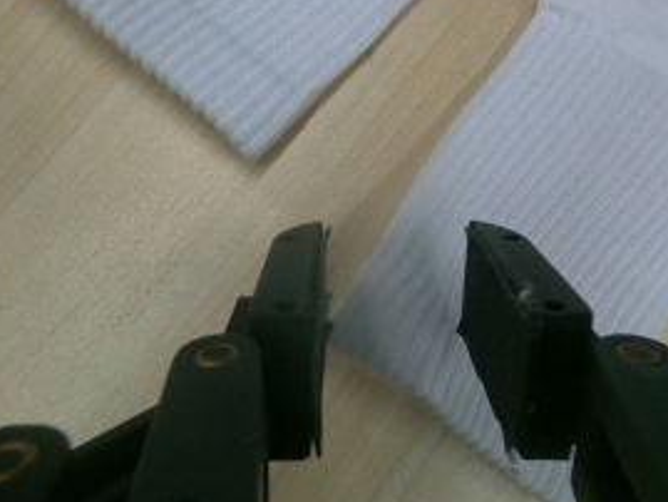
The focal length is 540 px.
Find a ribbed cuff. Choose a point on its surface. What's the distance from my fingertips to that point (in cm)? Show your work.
Where the fingertips would meet: at (389, 269), depth ≈ 11.4 cm
Ribbed cuff: at (584, 157), depth ≈ 13.8 cm
Forward = object depth − fingertip depth = 13.8 − 11.4 = 2.4 cm
Right of the fingertips ≈ 5.2 cm
Down from the fingertips ≈ -2.7 cm
Total distance = √(forward² + right² + down²) = √(2.4² + 5.2² + (-2.7)²) = 6.3 cm
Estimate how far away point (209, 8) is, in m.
0.128
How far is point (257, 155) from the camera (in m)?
0.126
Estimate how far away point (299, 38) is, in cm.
13.0
